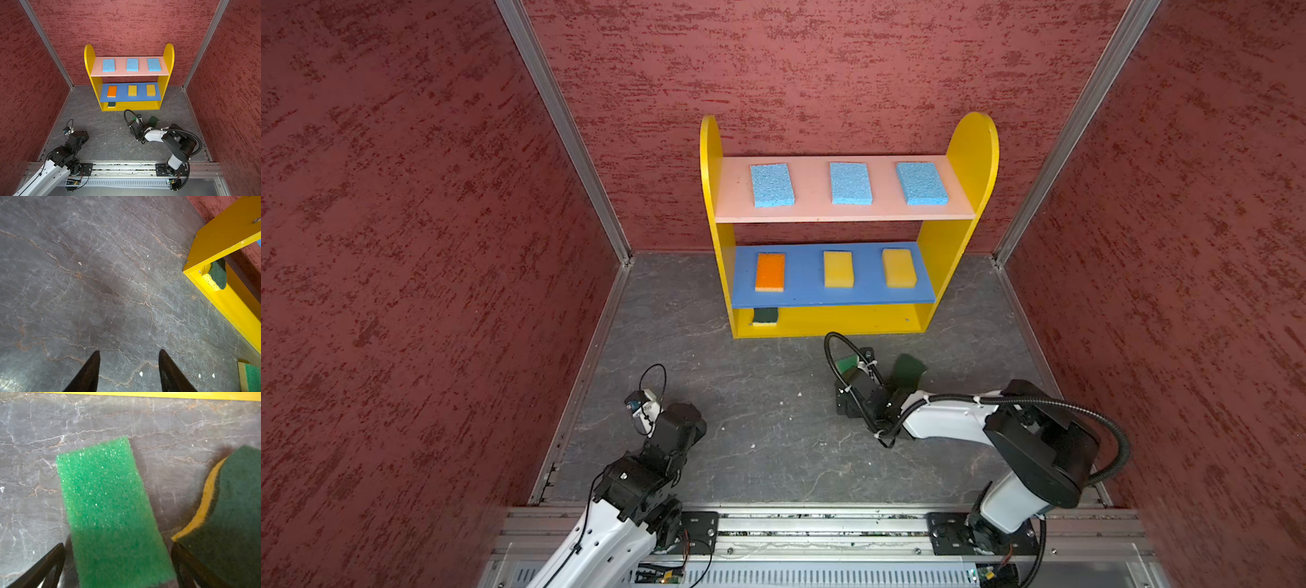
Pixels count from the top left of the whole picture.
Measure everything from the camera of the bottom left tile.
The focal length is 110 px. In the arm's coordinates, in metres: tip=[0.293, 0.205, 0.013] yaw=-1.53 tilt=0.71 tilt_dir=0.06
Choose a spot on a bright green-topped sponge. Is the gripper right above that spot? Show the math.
Bright green-topped sponge: pixel (109, 511)
Going straight down, the gripper lands at: (115, 550)
Error right in the picture ≈ -0.004 m
Error up in the picture ≈ 0.030 m
Picture right, in the arm's axes = (cos(yaw), sin(yaw)) = (cos(-1.53), sin(-1.53)) = (0.041, -0.999)
Picture up, in the arm's axes = (-sin(yaw), cos(yaw)) = (0.999, 0.041)
Move = error right × picture right + error up × picture up = -0.004 × (0.041, -0.999) + 0.030 × (0.999, 0.041) = (0.030, 0.005) m
Goal = tip + move = (0.293, 0.205) + (0.030, 0.005) = (0.323, 0.210) m
Distance to move = √(0.030² + 0.005²) = 0.030 m
Lined up (within 0.02 m)? 0.030 ≥ 0.02, so no
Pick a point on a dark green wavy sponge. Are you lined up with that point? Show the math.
Dark green wavy sponge: pixel (241, 511)
Going straight down, the gripper lands at: (115, 550)
Error right in the picture ≈ 0.102 m
Error up in the picture ≈ 0.030 m
Picture right, in the arm's axes = (cos(yaw), sin(yaw)) = (cos(-1.53), sin(-1.53)) = (0.041, -0.999)
Picture up, in the arm's axes = (-sin(yaw), cos(yaw)) = (0.999, 0.041)
Move = error right × picture right + error up × picture up = 0.102 × (0.041, -0.999) + 0.030 × (0.999, 0.041) = (0.034, -0.101) m
Goal = tip + move = (0.293, 0.205) + (0.034, -0.101) = (0.327, 0.104) m
Distance to move = √(0.034² + (-0.101)²) = 0.107 m
Lined up (within 0.02 m)? 0.107 ≥ 0.02, so no
